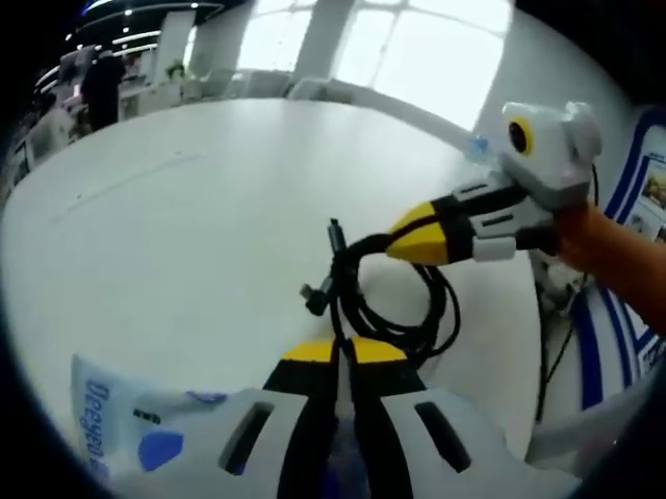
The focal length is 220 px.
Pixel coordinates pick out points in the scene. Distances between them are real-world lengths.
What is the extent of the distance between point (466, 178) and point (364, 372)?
750 mm

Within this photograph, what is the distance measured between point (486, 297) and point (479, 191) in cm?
13.3

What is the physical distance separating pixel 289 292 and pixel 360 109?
57.82 inches

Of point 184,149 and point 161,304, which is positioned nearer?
point 161,304

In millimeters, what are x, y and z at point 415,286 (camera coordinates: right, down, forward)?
(70, 40, 198)

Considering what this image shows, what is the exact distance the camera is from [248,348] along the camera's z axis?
4.63 inches

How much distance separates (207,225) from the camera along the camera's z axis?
0.600 ft

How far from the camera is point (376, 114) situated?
1239 mm

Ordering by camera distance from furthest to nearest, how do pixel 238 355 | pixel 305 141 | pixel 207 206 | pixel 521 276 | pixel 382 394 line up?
pixel 305 141, pixel 521 276, pixel 207 206, pixel 238 355, pixel 382 394

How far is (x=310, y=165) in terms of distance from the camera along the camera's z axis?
0.335m

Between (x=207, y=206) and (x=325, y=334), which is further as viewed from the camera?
(x=207, y=206)

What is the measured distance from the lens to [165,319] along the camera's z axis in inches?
4.25

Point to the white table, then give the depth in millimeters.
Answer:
[187, 208], 190 millimeters

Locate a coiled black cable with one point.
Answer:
[416,312]

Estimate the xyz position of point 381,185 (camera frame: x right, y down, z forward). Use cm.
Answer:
(6.5, -9.6, 35.1)

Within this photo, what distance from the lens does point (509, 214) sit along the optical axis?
0.123 metres

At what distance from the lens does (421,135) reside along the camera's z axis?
1.108 m

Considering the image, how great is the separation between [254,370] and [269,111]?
74.9 centimetres

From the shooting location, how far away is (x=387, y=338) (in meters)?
0.127
